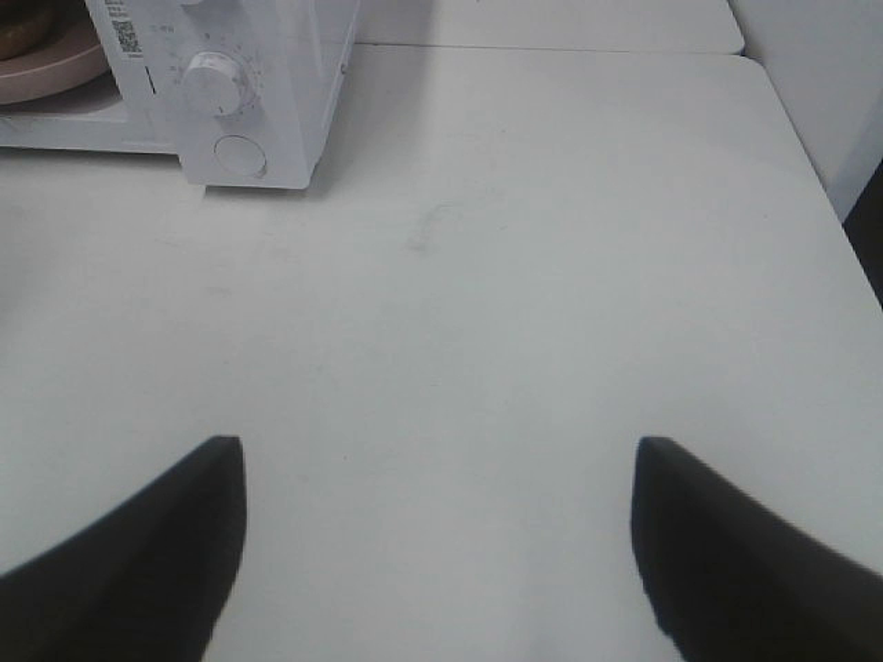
- In an image editor, if I drag the round control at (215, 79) horizontally until it overlaps the gripper, which direction, right or left, do I drag?
- right
- To centre the round control in the photo, should the camera be panned left or right?
- left
